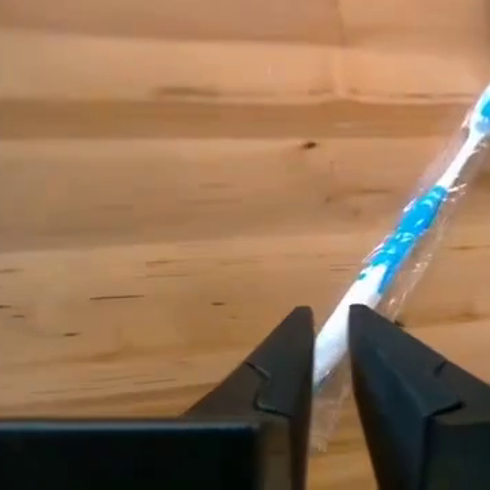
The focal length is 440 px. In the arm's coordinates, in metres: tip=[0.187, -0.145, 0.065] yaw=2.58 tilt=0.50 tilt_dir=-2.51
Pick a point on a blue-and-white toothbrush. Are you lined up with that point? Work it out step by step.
Blue-and-white toothbrush: pixel (415, 221)
Where the gripper would land: (280, 305)
Gap right in the image ≈ 0.066 m
Gap up in the image ≈ 0.039 m
Image right, in the arm's axes = (cos(yaw), sin(yaw)) = (cos(2.58), sin(2.58)) = (-0.846, 0.533)
Image up, in the arm's axes = (-sin(yaw), cos(yaw)) = (-0.533, -0.846)
Move = gap right · image right + gap up · image up = 0.066 · (-0.846, 0.533) + 0.039 · (-0.533, -0.846) = (-0.077, 0.002) m
Goal = tip + move = (0.187, -0.145) + (-0.077, 0.002) = (0.110, -0.143) m
Distance to move = √((-0.077)² + 0.002²) = 0.077 m
Lined up (within 0.02 m)? 0.077 ≥ 0.02, so no
